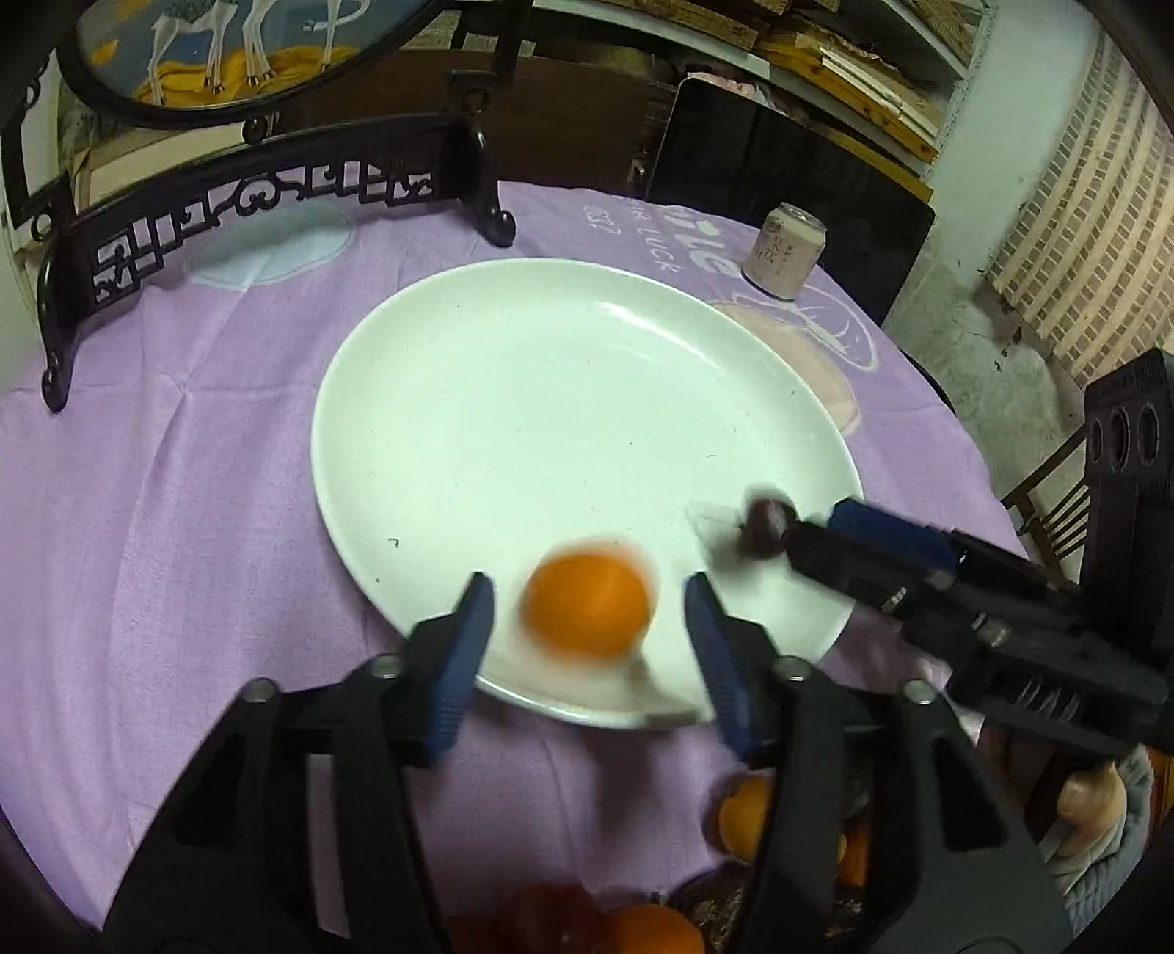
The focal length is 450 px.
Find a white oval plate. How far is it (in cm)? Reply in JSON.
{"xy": [519, 409], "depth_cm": 21.6}
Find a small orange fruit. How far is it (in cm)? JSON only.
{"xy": [585, 604], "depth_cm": 13.0}
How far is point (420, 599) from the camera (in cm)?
12.9
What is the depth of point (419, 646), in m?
0.084
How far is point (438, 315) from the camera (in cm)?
21.3
